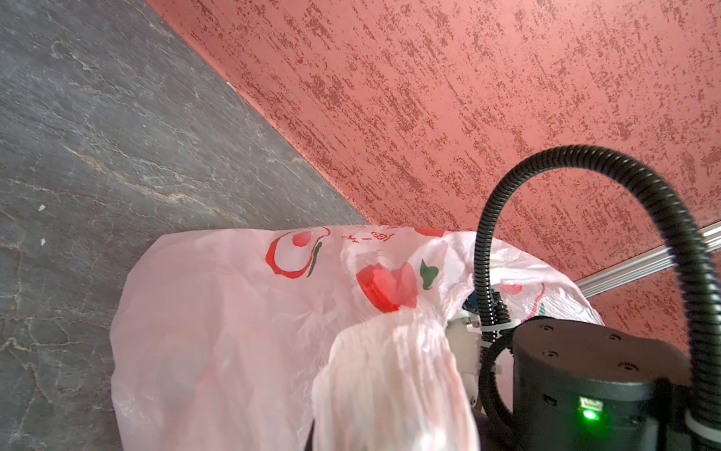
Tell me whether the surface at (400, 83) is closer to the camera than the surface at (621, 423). No.
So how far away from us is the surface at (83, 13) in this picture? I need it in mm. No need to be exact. 353 millimetres.
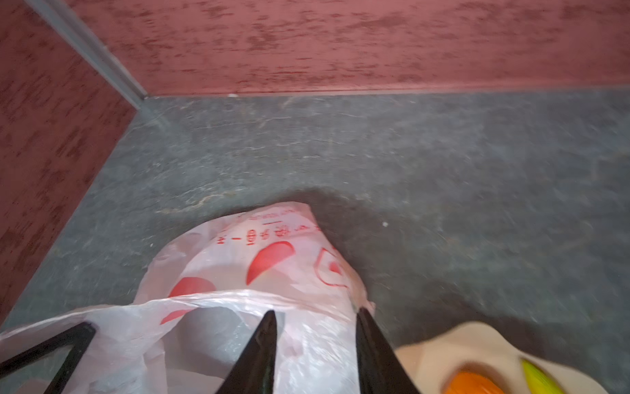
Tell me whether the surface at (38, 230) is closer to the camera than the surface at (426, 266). No.
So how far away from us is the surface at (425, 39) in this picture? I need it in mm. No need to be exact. 417 millimetres.
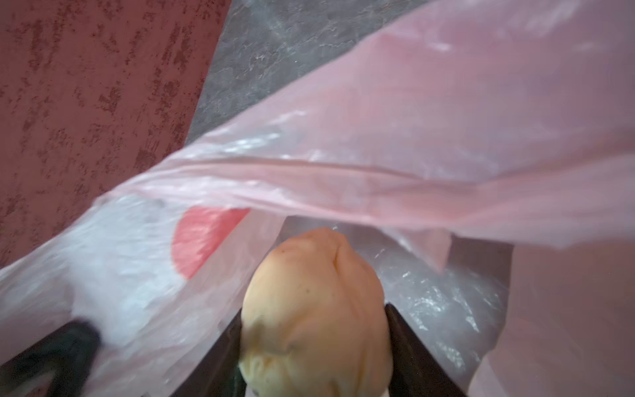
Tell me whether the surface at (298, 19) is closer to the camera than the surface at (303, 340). No.
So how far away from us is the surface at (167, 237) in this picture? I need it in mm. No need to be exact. 78 millimetres.
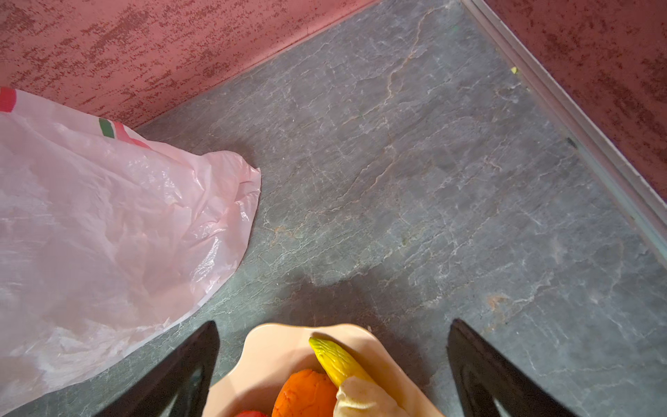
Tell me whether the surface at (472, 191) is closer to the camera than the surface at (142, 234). No.
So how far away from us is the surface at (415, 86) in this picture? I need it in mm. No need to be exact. 328 millimetres.
